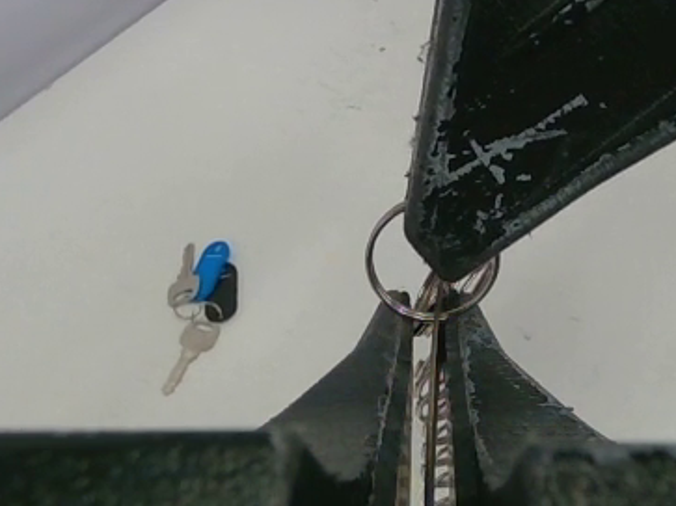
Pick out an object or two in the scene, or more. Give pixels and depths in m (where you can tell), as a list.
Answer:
- keys (203, 296): 0.500 m
- keyring (369, 266)

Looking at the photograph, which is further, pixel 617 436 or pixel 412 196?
pixel 617 436

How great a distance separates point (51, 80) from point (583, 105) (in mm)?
698

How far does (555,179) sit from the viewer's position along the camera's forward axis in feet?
0.364

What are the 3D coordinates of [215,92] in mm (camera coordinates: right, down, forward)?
(-104, -139, 641)

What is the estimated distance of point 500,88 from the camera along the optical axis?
10.6 cm

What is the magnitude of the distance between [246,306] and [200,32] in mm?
332

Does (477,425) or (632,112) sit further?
(632,112)

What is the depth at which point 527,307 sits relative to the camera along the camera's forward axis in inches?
17.12

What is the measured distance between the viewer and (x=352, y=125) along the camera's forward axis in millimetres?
573

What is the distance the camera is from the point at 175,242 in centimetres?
54.3

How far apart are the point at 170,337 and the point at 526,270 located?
23.2 cm

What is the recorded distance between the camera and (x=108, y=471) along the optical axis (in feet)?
0.117

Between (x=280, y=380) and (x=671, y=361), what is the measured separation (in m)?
0.228

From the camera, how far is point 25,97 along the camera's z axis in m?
0.713

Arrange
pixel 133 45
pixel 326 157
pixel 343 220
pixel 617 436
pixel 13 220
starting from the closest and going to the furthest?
pixel 617 436
pixel 343 220
pixel 326 157
pixel 13 220
pixel 133 45

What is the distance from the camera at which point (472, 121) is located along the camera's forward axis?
0.109 meters

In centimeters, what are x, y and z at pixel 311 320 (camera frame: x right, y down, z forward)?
(-1.5, 4.2, 47.0)
